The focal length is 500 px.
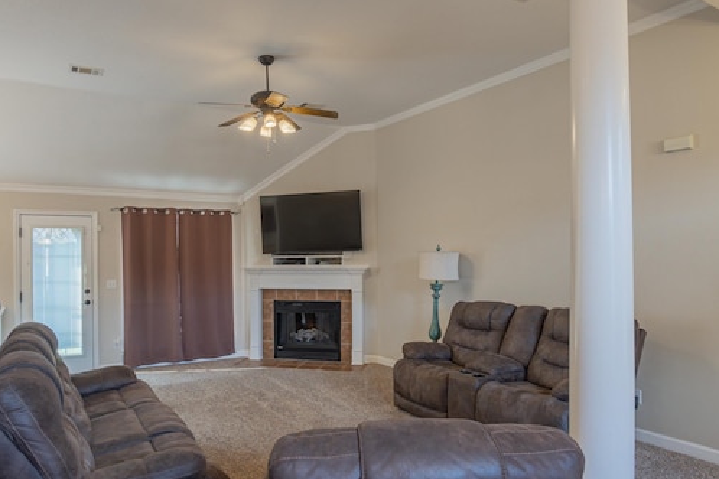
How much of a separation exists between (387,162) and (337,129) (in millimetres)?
834

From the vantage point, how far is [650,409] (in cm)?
385

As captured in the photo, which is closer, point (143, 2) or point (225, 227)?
point (143, 2)

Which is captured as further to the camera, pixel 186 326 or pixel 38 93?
pixel 186 326

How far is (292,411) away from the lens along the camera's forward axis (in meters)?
4.43

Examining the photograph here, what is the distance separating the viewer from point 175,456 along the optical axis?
1.94 m

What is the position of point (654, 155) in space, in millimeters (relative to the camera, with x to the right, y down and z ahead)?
(2165, -618, 3897)

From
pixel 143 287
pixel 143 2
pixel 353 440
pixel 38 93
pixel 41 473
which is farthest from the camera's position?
pixel 143 287

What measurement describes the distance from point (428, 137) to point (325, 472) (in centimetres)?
502

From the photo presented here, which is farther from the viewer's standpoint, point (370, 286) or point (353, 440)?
point (370, 286)

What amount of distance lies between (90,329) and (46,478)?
5.13m

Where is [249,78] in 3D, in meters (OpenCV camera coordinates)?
(-1.03, -1.48, 4.60)

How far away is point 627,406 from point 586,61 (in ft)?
4.42

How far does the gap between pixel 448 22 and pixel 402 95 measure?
1.70 meters

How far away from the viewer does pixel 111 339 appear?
6387 millimetres

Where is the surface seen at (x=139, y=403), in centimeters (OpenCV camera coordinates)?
(-143, 106, 309)

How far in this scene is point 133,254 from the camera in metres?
6.42

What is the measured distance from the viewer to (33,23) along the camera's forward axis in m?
3.35

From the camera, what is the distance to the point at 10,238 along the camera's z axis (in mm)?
5799

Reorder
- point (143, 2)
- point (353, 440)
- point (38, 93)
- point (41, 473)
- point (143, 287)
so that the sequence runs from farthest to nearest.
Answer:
1. point (143, 287)
2. point (38, 93)
3. point (143, 2)
4. point (41, 473)
5. point (353, 440)

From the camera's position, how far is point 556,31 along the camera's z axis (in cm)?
403

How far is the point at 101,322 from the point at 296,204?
303 cm

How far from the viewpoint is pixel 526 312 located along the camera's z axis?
14.2ft
